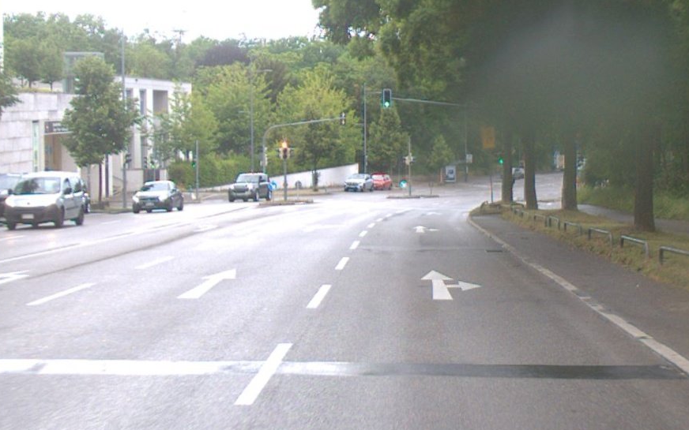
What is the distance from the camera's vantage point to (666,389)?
9.57m

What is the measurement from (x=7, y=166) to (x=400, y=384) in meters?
63.1

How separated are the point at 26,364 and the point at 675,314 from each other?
722 cm

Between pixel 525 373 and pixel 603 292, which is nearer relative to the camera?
pixel 525 373

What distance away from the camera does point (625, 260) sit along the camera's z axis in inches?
848

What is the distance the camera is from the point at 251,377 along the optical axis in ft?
32.5

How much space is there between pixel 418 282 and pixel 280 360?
28.2 feet

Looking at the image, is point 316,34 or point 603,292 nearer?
point 603,292

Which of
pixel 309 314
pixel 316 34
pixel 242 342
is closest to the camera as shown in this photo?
pixel 242 342

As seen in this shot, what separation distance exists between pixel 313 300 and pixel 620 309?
398cm

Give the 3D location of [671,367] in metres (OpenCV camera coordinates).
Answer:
(2.71, 1.21, 10.48)

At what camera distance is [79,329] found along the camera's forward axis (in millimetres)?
13590

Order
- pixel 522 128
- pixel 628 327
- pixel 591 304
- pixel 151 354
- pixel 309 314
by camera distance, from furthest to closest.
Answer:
pixel 522 128, pixel 591 304, pixel 309 314, pixel 628 327, pixel 151 354

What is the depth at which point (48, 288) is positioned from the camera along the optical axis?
1892cm

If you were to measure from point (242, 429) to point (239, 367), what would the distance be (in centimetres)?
270

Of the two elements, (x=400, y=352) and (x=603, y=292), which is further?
(x=603, y=292)

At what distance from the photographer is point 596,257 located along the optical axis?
24.4 metres

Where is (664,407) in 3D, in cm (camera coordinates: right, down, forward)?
(225, 129, 890)

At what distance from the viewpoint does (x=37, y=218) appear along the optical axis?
4223cm

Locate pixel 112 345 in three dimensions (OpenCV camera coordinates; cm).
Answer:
(-210, 114, 1185)

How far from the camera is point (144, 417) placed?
851cm

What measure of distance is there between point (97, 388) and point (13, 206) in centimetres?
3895

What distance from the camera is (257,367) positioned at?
1065 centimetres
